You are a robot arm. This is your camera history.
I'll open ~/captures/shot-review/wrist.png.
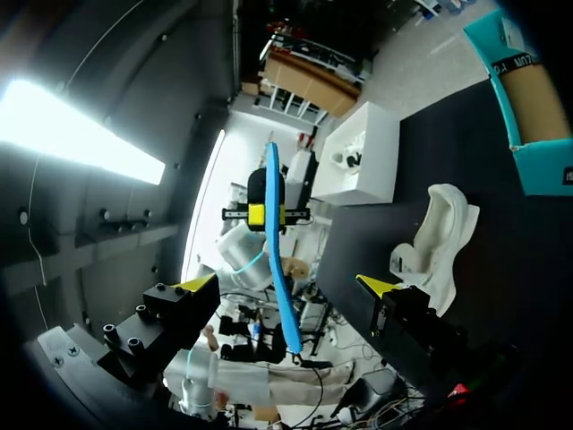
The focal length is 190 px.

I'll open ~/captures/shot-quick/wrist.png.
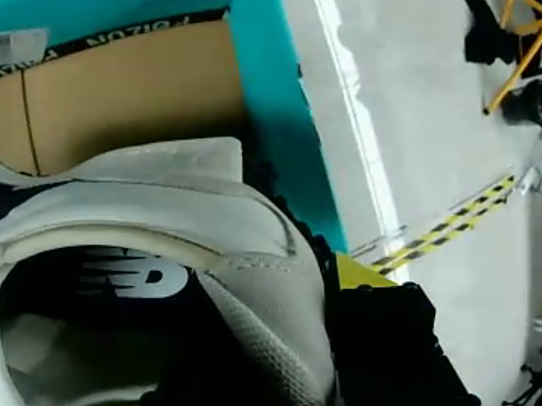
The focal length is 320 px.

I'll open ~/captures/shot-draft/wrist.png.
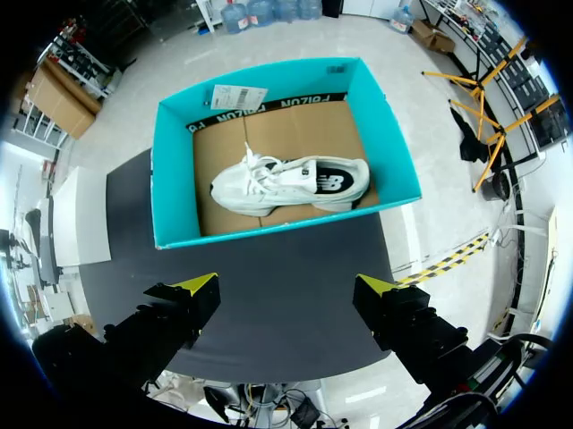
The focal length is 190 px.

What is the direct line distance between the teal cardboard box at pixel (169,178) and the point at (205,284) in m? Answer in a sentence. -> Taking depth into account, the teal cardboard box at pixel (169,178) and the point at (205,284) are 0.29 m apart.
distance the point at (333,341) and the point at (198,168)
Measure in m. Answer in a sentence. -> Going straight from the point at (333,341) to the point at (198,168) covers 0.51 m.
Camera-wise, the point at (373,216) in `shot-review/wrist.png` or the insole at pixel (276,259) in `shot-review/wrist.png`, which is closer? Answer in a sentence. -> Between the point at (373,216) in `shot-review/wrist.png` and the insole at pixel (276,259) in `shot-review/wrist.png`, the one that comes first in depth is the insole at pixel (276,259) in `shot-review/wrist.png`.
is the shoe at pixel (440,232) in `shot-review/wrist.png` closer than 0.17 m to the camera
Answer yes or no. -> no
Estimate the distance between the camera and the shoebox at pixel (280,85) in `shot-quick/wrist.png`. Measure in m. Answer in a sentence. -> The shoebox at pixel (280,85) in `shot-quick/wrist.png` lies at roughly 0.23 m from the camera.
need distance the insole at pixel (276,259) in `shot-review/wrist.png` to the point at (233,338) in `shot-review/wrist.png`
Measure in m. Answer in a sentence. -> Taking depth into account, the insole at pixel (276,259) in `shot-review/wrist.png` and the point at (233,338) in `shot-review/wrist.png` are 5.67 m apart.
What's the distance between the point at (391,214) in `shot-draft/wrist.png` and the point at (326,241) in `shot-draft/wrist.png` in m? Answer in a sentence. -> The actual distance between the point at (391,214) in `shot-draft/wrist.png` and the point at (326,241) in `shot-draft/wrist.png` is close to 0.16 m.
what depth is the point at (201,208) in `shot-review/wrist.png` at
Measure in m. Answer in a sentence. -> Looking through the camera, the point at (201,208) in `shot-review/wrist.png` is about 4.56 m away.
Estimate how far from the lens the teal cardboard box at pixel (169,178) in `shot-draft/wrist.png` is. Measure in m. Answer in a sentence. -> The teal cardboard box at pixel (169,178) in `shot-draft/wrist.png` appears at a camera distance of 0.30 m.
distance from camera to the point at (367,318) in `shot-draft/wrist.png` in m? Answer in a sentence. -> The camera sees the point at (367,318) in `shot-draft/wrist.png` at a depth of 0.09 m.
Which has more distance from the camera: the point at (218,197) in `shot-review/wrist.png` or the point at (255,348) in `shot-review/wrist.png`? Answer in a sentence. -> Of the point at (255,348) in `shot-review/wrist.png` and the point at (218,197) in `shot-review/wrist.png`, the one sitting further away is the point at (218,197) in `shot-review/wrist.png`.
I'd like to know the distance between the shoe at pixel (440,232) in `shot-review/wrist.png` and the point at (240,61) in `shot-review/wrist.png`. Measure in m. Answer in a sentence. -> From the shoe at pixel (440,232) in `shot-review/wrist.png` to the point at (240,61) in `shot-review/wrist.png` it is 4.88 m.
